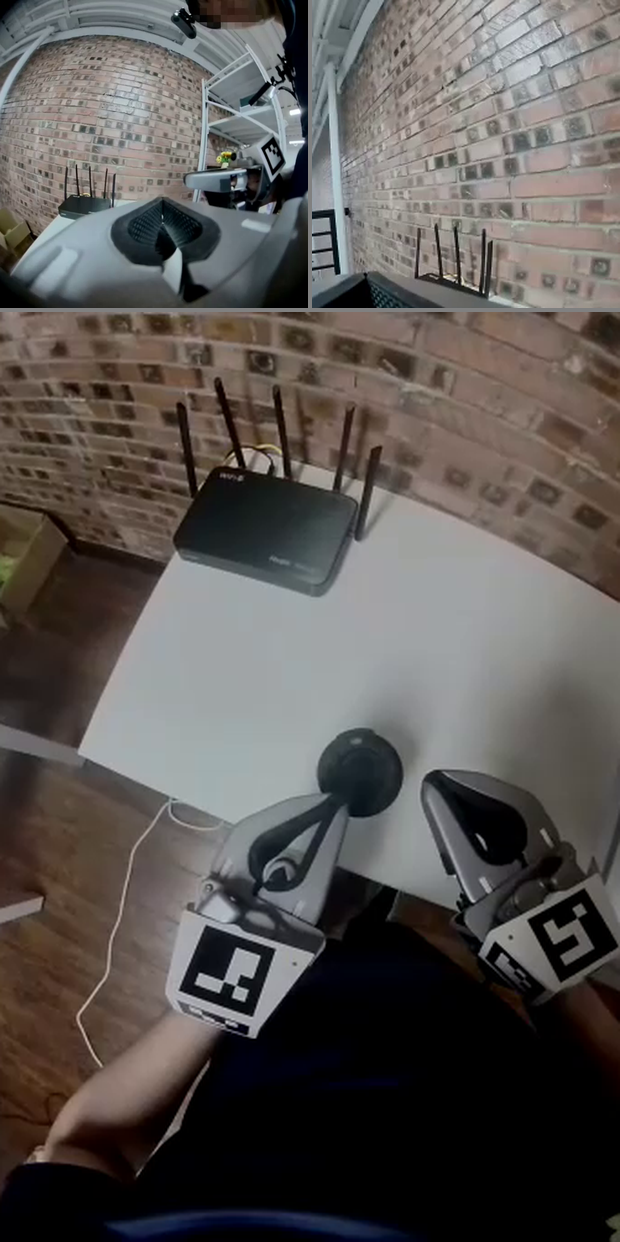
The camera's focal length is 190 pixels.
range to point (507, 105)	0.57 meters
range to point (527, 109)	0.54 meters
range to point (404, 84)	0.90 meters
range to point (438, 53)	0.74 meters
